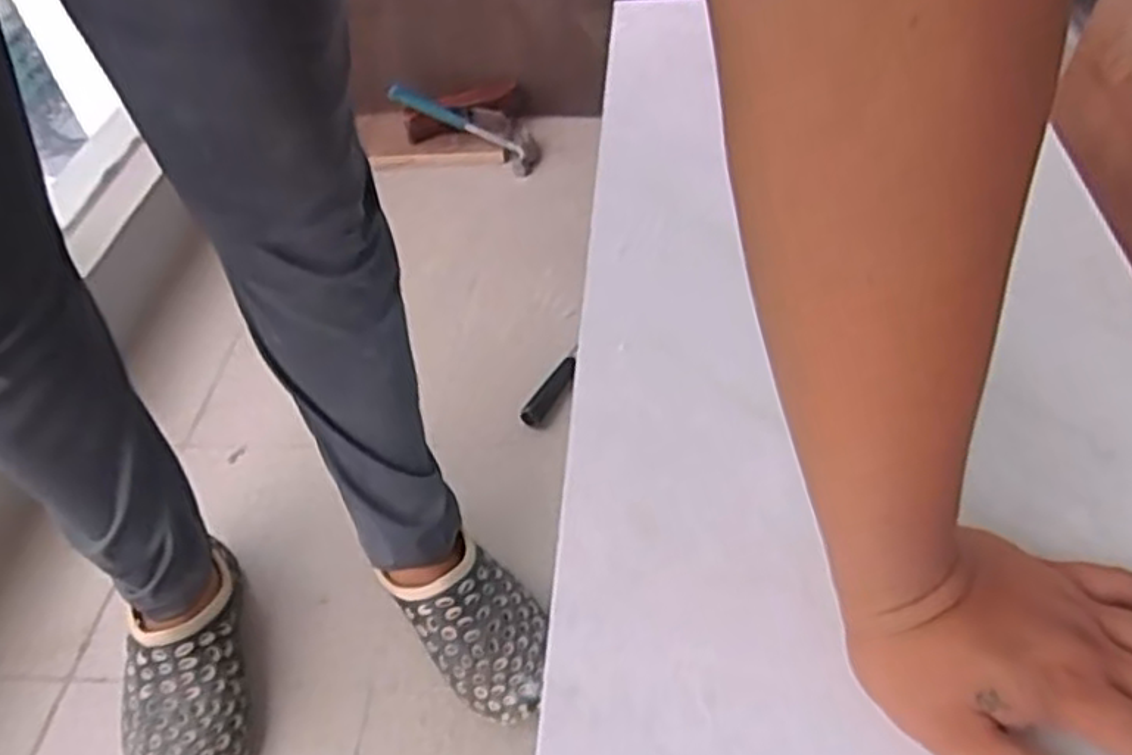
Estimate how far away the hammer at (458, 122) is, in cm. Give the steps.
Edges: (394, 84), (537, 164)
Actual size parallel to the image plane ~ 27.1 cm
Apparent size = sqrt((537 - 394)**2 + (164 - 84)**2) = 164 px
Focal length ~ 860 px
Distance from the camera = focal length * actual size / apparent size = 860 * 27.1 / 164 = 142.1 cm
